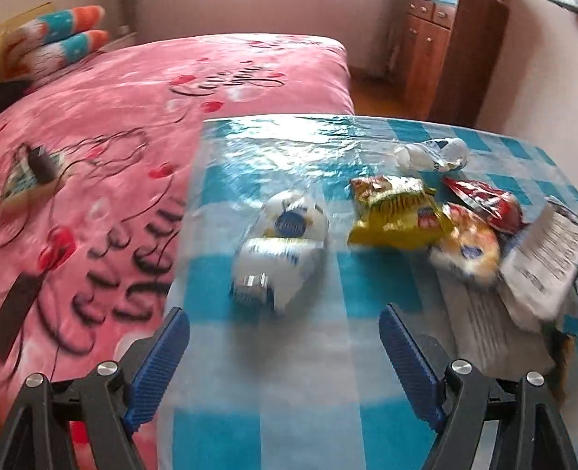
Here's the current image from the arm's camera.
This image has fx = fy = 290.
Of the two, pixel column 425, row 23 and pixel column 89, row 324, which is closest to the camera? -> pixel column 89, row 324
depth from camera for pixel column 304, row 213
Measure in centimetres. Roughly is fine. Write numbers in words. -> twenty-one centimetres
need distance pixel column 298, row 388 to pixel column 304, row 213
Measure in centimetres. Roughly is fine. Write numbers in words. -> twelve centimetres
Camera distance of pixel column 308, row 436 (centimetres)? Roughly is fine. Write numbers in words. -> thirteen centimetres
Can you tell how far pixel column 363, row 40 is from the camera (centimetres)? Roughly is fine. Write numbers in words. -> one hundred ninety-two centimetres
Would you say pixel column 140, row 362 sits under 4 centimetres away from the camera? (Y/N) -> N
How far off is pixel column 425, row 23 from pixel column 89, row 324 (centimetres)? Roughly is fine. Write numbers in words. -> one hundred ninety-seven centimetres
